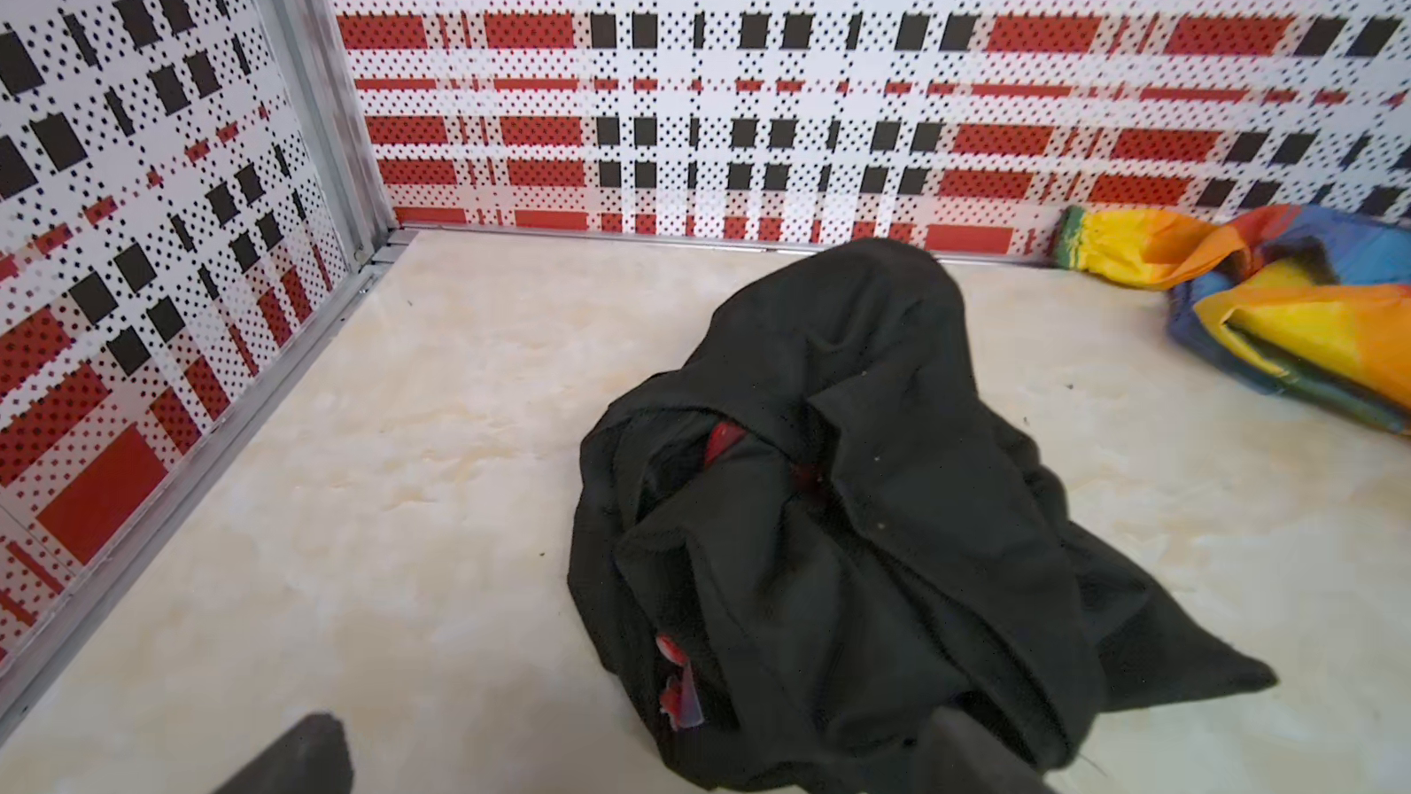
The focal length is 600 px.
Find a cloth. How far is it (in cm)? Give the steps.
Pixel: (851, 552)
Edges: (667, 764), (1038, 460)
Apparent size = √((1038 − 667)² + (764 − 460)²) = 480 px
Real size ≈ 17.4 cm
Distance = focal length × real size / apparent size = 600 × 17.4 / 480 = 21.8 cm
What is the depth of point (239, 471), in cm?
32.3
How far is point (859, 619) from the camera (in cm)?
18.3
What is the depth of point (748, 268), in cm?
45.9
